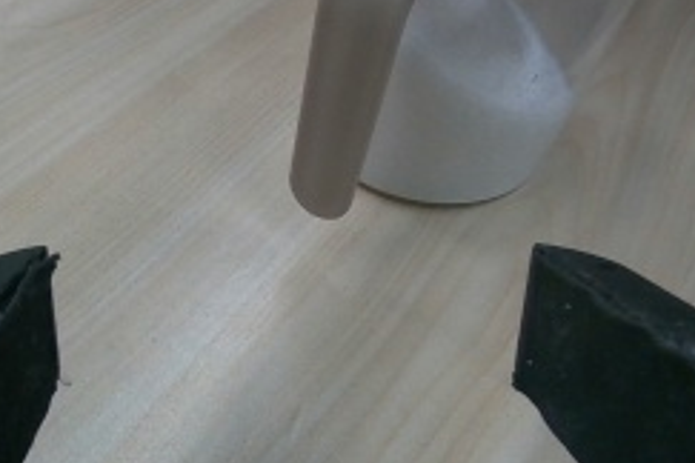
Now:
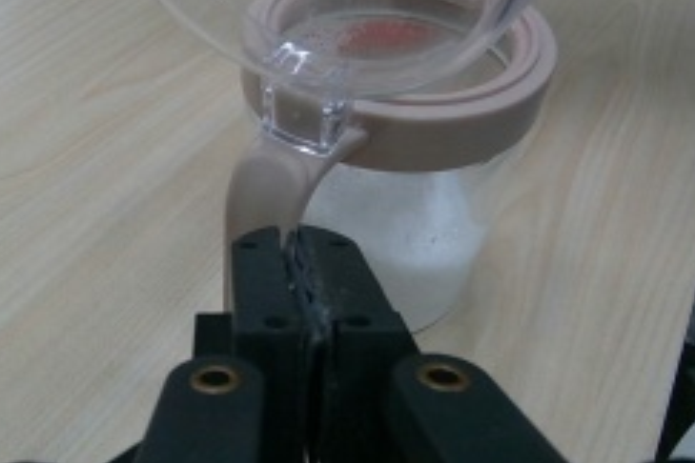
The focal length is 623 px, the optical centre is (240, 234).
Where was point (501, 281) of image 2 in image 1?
[583, 159]
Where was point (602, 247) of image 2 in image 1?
[694, 133]
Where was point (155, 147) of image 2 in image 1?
[208, 5]
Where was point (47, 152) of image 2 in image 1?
[91, 4]
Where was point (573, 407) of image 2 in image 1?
hidden
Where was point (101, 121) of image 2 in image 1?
out of view
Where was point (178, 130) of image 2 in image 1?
out of view
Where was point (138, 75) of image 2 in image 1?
out of view
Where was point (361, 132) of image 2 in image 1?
out of view
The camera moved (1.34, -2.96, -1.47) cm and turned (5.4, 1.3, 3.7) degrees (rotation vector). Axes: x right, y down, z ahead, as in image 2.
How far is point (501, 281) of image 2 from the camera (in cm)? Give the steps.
Match in image 1: (583, 159)
Lens distortion: small
Without the rotation = (583, 159) rotated by (-5.4, -1.3, -3.7) degrees = (558, 198)
Parallax in y = 198 − 281 = -83 px
Pixels from centre = 198 − 234 = -36 px
Depth = (focal length × move down − pixels from centre × move ahead) / parallax = (623 × (-2.96) − (-36) × (-1.47)) / (-83) = (-1844.08 − 52.92) / (-83) = -1897 / (-83) = 22.9 cm
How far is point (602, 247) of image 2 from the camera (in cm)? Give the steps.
Match in image 1: (694, 133)
Lens distortion: small
Without the rotation = (694, 133) rotated by (-5.4, -1.3, -3.7) degrees = (662, 166)
Parallax in y = 166 − 247 = -81 px
Pixels from centre = 166 − 234 = -68 px
Depth = (focal length × move down − pixels from centre × move ahead) / parallax = (623 × (-2.96) − (-68) × (-1.47)) / (-81) = (-1844.08 − 99.96) / (-81) = -1944.04 / (-81) = 24.0 cm
